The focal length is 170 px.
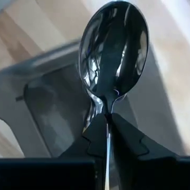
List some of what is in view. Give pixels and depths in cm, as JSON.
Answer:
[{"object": "bin wall", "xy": [10, 100], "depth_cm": 20.6}]

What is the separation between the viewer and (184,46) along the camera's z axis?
235 mm

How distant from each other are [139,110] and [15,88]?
0.526ft

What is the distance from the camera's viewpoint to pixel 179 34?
0.232 metres

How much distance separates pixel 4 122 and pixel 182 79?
9.44 inches

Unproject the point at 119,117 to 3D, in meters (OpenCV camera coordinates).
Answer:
(0.014, 0.013, 0.099)

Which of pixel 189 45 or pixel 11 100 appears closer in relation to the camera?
pixel 11 100

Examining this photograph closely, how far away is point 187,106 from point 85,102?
14.7cm

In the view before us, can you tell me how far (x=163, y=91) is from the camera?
0.236 meters

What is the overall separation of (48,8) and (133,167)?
0.204m

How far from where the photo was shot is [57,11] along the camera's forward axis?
0.205 meters

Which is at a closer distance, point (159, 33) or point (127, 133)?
point (127, 133)

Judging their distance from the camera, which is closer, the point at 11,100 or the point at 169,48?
the point at 11,100

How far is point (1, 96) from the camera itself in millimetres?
204

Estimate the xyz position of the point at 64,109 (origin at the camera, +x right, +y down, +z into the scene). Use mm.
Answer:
(-38, 18, 217)

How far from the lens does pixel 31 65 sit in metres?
0.206

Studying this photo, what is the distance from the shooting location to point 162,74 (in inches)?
9.20

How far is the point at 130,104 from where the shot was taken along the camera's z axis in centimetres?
23.0
